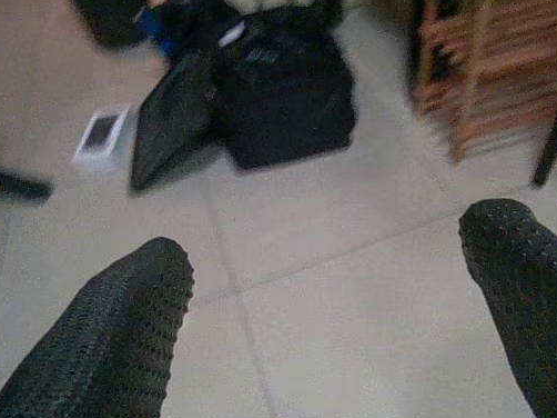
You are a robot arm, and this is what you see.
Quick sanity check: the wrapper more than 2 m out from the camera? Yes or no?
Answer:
I don't see a wrapper.
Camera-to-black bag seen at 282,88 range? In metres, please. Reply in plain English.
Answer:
0.966 m, roughly.
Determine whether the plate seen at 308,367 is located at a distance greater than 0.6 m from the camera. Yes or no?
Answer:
This photo doesn't show any plate.
